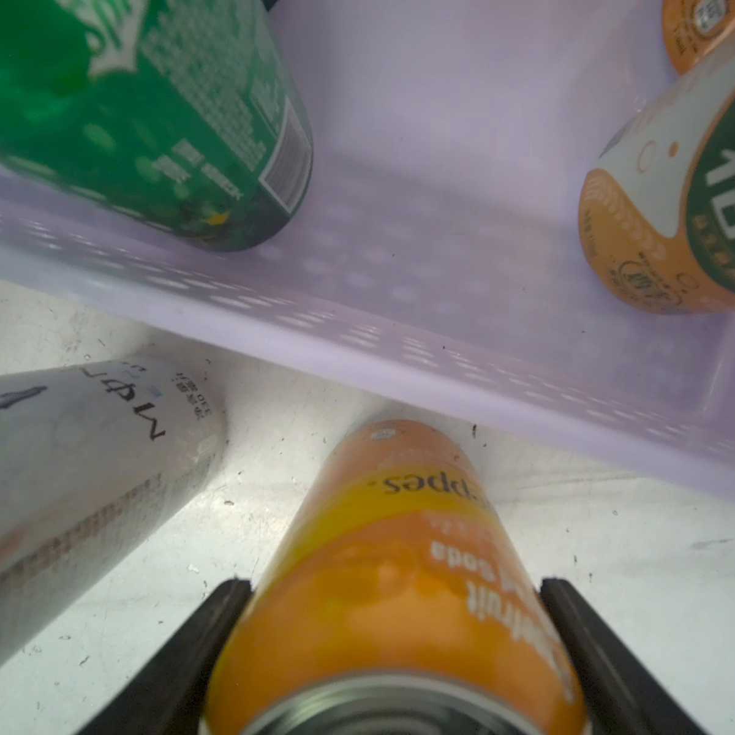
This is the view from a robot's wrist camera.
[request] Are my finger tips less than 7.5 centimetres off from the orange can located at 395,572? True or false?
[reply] true
